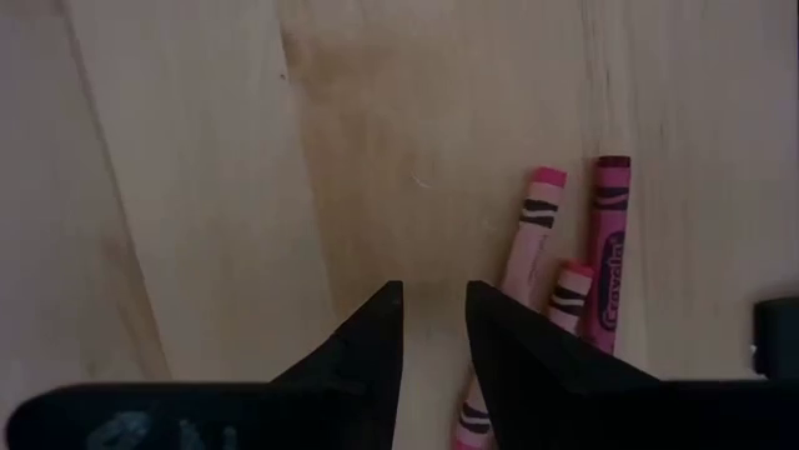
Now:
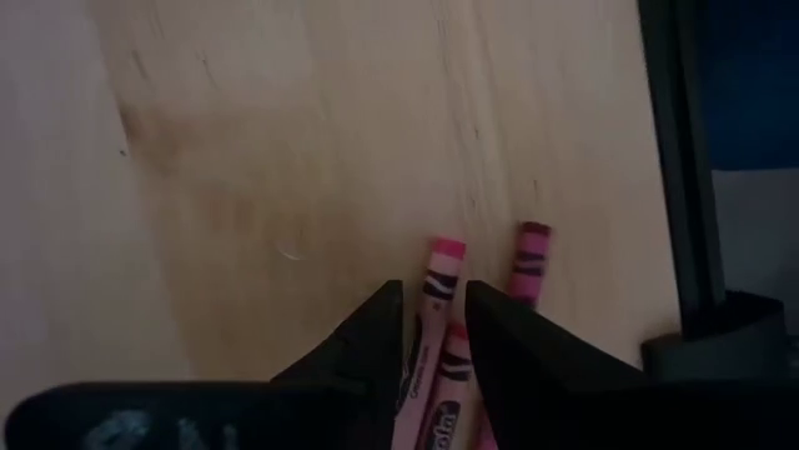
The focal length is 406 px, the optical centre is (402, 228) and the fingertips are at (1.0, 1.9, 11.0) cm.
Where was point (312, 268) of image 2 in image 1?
[438, 194]
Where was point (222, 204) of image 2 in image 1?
[364, 134]
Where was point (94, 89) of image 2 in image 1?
[262, 16]
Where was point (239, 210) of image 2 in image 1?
[378, 141]
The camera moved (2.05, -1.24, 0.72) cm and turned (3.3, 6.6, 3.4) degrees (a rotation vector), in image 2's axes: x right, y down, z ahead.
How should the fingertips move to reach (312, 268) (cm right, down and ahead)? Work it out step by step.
Match in image 1: (438, 194)
Lens distortion: small
Corrected for the turn = (438, 194) rotated by (-3.3, -6.6, -3.4) degrees = (390, 217)
Parallax in x = 390 - 312 = 78 px
Pixels from centre = 390 - 402 = -12 px
Depth = (focal length * move right - pixels from centre * move ahead) / parallax = (406 * 2.05 - (-12) * 0.72) / 78 = (832.3 - (-8.64)) / 78 = 840.94 / 78 = 10.8 cm
Right of the camera = (x - centre x) * depth / focal length = (312 - 402) * 10.8 / 406 = -2.4 cm
Down from the camera = (y - centre y) * depth / focal length = (268 - 228) * 10.8 / 406 = 1.1 cm
Offset = (right, down, depth) - fingertips = (-2.4, 1.1, 10.8) - (1.0, 1.9, 11.0) = (-3.4, -0.8, -0.2) cm
Would closing now pinch that exact spot? maybe
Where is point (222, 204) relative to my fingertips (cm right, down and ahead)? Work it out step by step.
Match in image 1: (364, 134)
Lens distortion: small
Corrected for the turn = (364, 134) rotated by (-3.3, -6.6, -3.4) degrees = (312, 161)
Parallax in x = 312 - 222 = 90 px
Pixels from centre = 312 - 402 = -90 px
Depth = (focal length * move right - pixels from centre * move ahead) / parallax = (406 * 2.05 - (-90) * 0.72) / 90 = (832.3 - (-64.8)) / 90 = 897.1 / 90 = 10.0 cm
Right of the camera = (x - centre x) * depth / focal length = (222 - 402) * 10.0 / 406 = -4.4 cm
Down from the camera = (y - centre y) * depth / focal length = (204 - 228) * 10.0 / 406 = -0.6 cm
Offset = (right, down, depth) - fingertips = (-4.4, -0.6, 10.0) - (1.0, 1.9, 11.0) = (-5.4, -2.5, -1.0) cm
Would closing now pinch that exact spot? no
